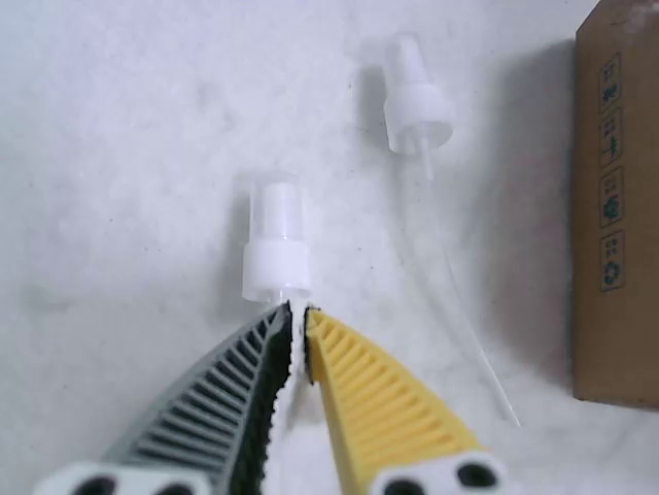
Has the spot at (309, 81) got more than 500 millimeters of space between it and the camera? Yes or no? no
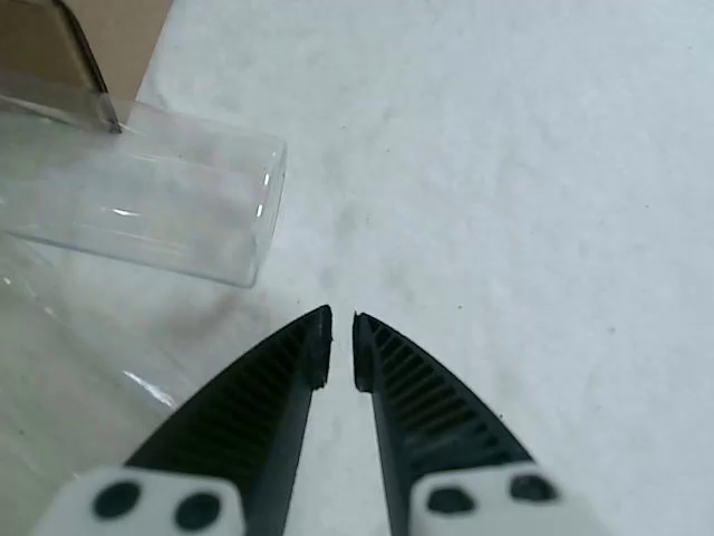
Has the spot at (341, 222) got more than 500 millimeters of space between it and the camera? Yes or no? no
